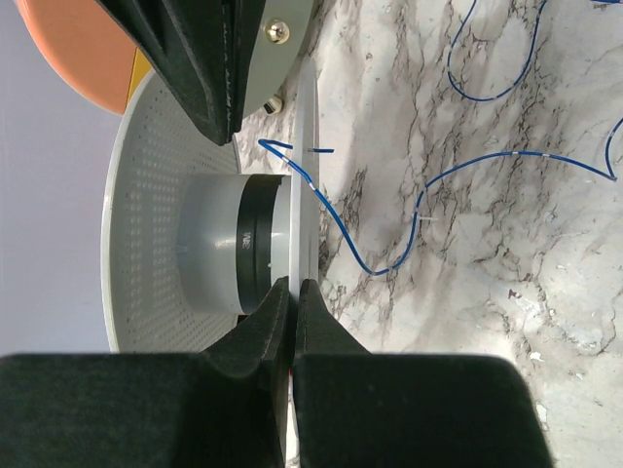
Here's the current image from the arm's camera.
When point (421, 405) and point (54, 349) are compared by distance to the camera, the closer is point (421, 405).
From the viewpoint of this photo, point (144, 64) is 0.31 m away.
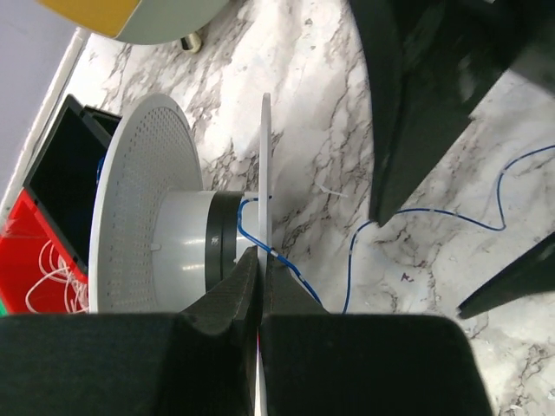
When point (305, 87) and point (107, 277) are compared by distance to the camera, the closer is point (107, 277).
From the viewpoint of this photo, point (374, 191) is 0.14 m away.
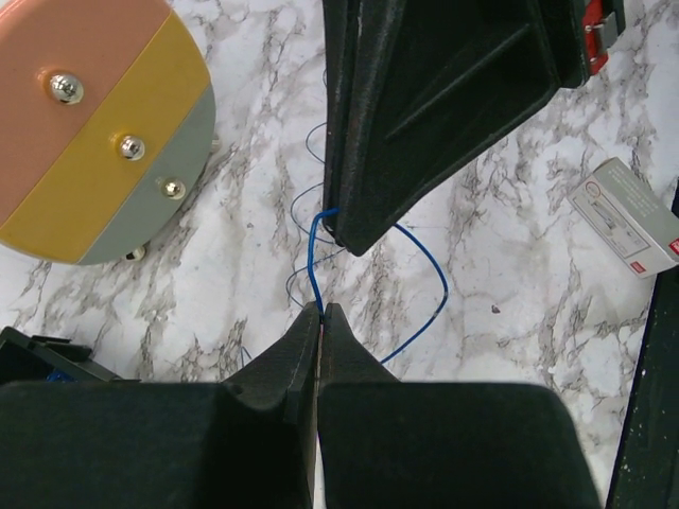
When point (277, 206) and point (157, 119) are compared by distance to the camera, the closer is point (157, 119).
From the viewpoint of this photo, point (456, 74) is 0.12 m away.
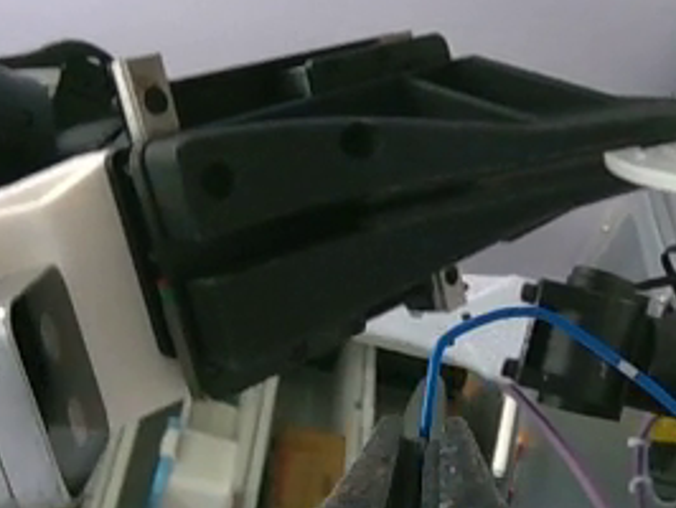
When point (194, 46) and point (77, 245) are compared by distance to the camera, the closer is point (77, 245).
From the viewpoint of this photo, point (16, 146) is 0.27 m away.
